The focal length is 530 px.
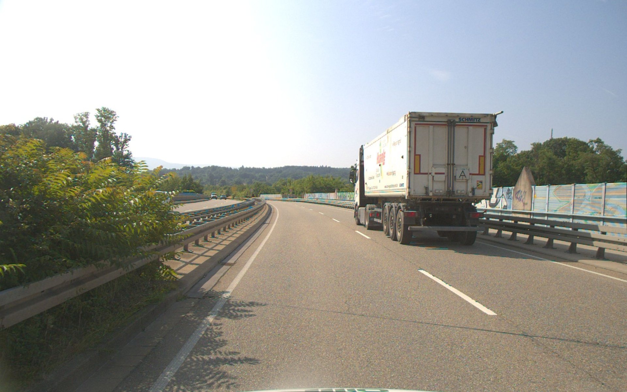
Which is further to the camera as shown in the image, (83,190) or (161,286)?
(161,286)

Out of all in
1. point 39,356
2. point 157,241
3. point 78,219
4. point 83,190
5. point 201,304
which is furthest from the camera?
point 157,241

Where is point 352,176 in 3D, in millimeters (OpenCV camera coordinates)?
(1764, -824, 27743)

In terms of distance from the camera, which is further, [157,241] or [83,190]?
[157,241]

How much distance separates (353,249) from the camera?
14.9 meters

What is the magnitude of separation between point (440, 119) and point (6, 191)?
1171 centimetres

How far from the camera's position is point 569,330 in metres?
6.17

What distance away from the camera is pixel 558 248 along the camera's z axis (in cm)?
1551

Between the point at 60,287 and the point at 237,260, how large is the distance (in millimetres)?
7279

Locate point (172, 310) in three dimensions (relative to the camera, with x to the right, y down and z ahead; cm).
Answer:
(-193, 149, 696)

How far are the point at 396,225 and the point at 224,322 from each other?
11895 millimetres

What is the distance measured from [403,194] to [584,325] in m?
9.98

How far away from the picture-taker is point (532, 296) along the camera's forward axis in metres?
8.17

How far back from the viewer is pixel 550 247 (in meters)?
15.7

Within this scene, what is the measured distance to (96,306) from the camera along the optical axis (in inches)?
236

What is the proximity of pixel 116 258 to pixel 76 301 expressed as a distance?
0.57 m

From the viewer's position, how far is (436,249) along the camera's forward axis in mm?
15072

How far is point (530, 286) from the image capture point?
9.11 meters

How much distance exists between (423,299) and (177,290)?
3.62 m

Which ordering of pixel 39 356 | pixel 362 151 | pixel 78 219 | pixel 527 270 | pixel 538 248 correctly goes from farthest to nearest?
pixel 362 151 > pixel 538 248 > pixel 527 270 > pixel 78 219 > pixel 39 356

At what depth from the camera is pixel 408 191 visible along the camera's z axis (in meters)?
15.6

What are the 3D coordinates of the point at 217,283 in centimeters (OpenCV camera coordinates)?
(-174, 148, 905)

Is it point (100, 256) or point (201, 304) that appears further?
point (201, 304)
